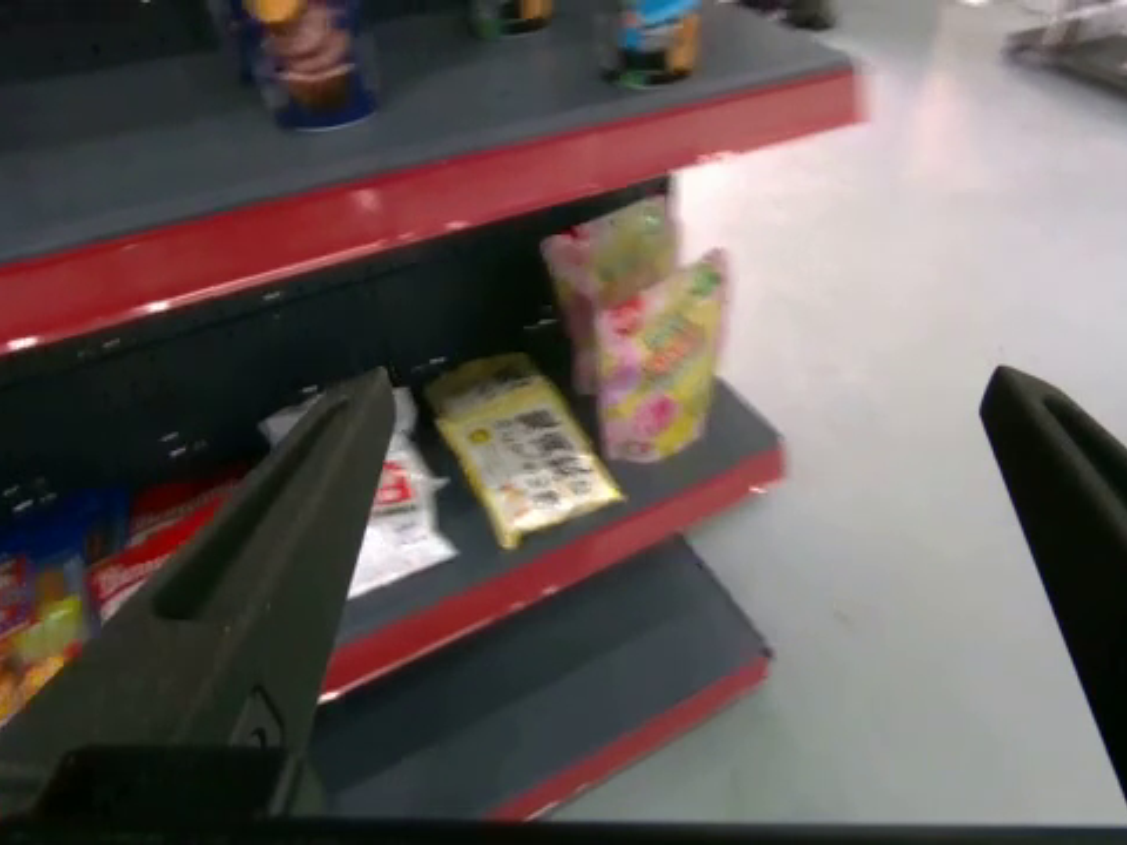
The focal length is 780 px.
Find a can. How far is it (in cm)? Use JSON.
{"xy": [315, 69], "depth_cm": 45.2}
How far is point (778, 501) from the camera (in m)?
1.44
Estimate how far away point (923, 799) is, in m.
1.07
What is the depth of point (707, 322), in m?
0.77
